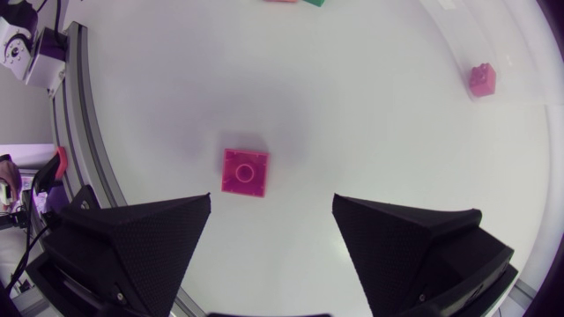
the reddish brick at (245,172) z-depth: 14 cm
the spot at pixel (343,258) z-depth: 16 cm
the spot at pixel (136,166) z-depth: 17 cm
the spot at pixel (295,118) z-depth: 16 cm
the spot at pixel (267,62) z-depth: 16 cm
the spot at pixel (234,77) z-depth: 16 cm
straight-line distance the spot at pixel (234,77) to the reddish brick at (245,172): 8 cm
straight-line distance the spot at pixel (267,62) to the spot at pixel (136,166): 16 cm
